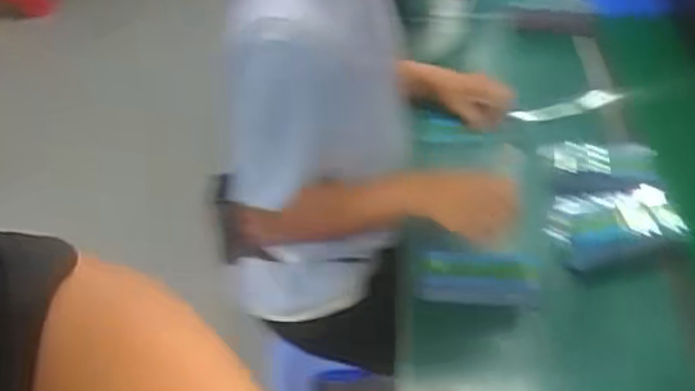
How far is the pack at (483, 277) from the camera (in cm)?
111.3
